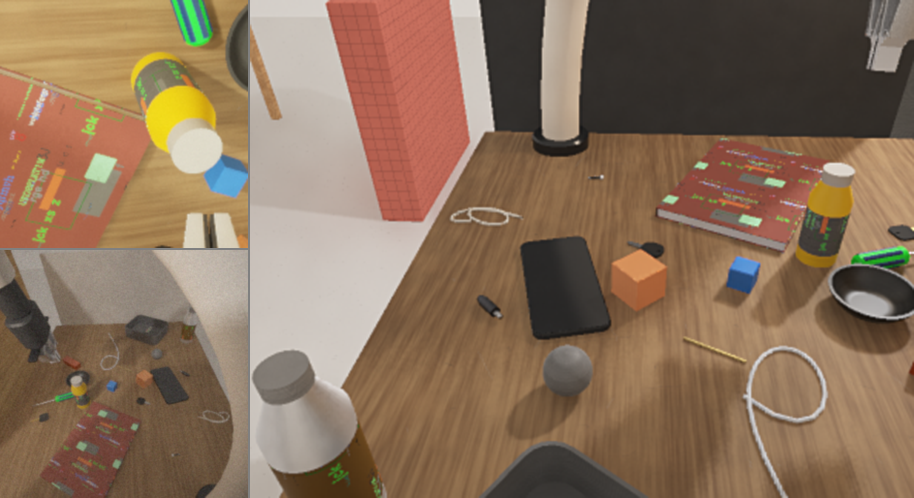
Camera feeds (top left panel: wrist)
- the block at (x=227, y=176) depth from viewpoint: 0.380 meters
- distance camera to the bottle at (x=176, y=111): 0.273 meters
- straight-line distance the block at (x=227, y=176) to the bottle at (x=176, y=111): 0.131 meters
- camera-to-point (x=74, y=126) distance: 0.353 meters
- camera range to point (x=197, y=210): 0.426 meters
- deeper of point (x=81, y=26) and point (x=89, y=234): point (x=89, y=234)
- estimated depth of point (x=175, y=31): 0.342 meters
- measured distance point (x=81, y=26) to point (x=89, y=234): 0.178 meters
